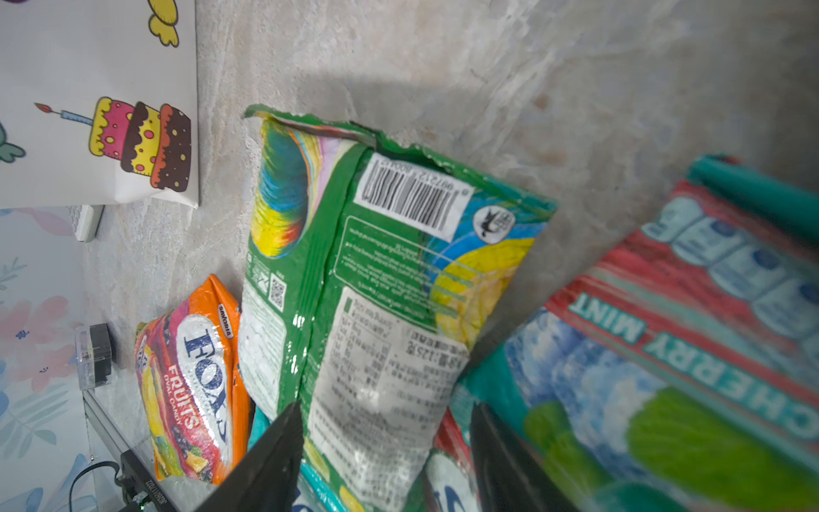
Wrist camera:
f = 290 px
Query: Suppose the green packet located at x=381, y=274 gets carried past the orange packet located at x=195, y=381 to its far side. Would it go right or left across the image? Return JSON.
Result: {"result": "left"}
Query: If this photo were mirrored left-to-right, would the green packet located at x=381, y=274 then appear to the left of the orange packet located at x=195, y=381? Return JSON.
Result: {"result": "yes"}
Query: With pixel rows counted downward from the top edge, which has the larger row number, the orange packet located at x=195, y=381 or the green packet located at x=381, y=274? Return JSON.
Result: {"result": "the orange packet"}
Query: First claim: the orange packet located at x=195, y=381 is nearer the camera than the green packet located at x=381, y=274. Second claim: the green packet located at x=381, y=274 is nearer the camera than the orange packet located at x=195, y=381. Which is false, the second claim or the first claim? Return JSON.
Result: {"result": "the first claim"}
Query: Moving the orange packet located at x=195, y=381 and the green packet located at x=381, y=274 only sideways so that one eclipses the other as seen from the camera, which does the eclipsing, the orange packet located at x=195, y=381 or the green packet located at x=381, y=274? Return JSON.
Result: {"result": "the green packet"}
